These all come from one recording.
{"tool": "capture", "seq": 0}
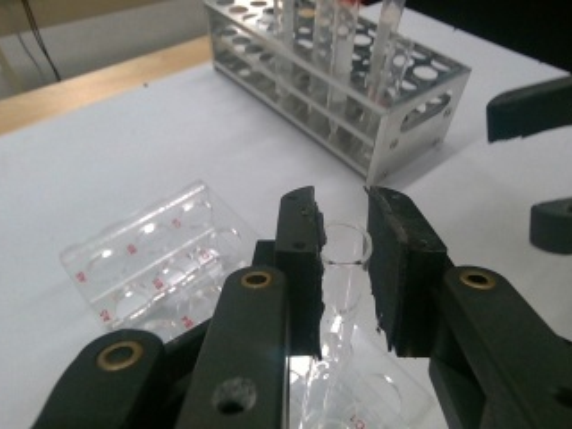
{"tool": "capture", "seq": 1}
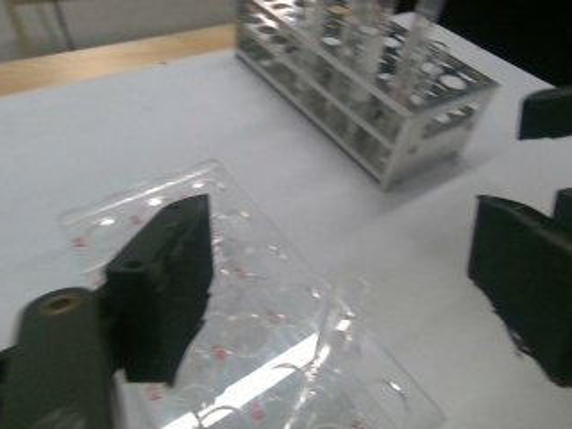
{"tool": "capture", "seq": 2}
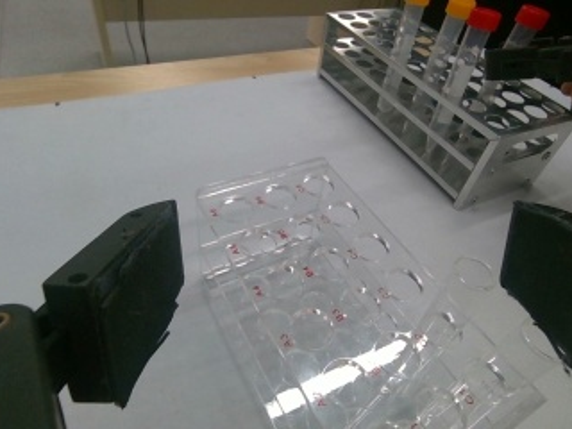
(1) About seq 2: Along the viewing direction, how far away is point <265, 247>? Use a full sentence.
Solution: The image puts point <265, 247> at a depth of 17.8 centimetres.
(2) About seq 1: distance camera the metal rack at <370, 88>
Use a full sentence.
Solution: The image puts the metal rack at <370, 88> at a depth of 27.7 centimetres.
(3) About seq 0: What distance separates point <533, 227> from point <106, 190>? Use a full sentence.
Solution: From point <533, 227> to point <106, 190> it is 29.0 centimetres.
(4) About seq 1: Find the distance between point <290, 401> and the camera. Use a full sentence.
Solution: The distance from the camera to point <290, 401> comes out to 13.1 centimetres.
